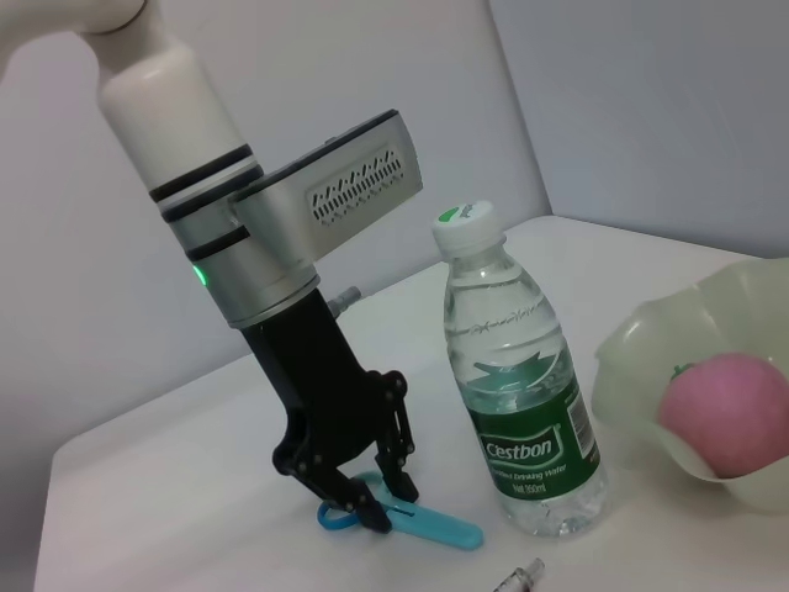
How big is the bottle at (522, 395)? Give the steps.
Actual size ~ 17.8 cm
Endpoints: (459, 206), (568, 533)
Size in the image = sqrt((568 - 459)**2 + (533 - 206)**2) = 345 px
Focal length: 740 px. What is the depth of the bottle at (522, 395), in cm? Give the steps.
Distance from the camera = focal length * actual size / size in the image = 740 * 17.8 / 345 = 38.2 cm
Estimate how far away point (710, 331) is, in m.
0.466
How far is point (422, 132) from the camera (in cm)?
83.5
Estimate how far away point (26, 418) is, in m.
0.748
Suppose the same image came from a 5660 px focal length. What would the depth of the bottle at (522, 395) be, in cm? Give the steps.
Distance from the camera = focal length * actual size / size in the image = 5660 * 17.8 / 345 = 292.0 cm
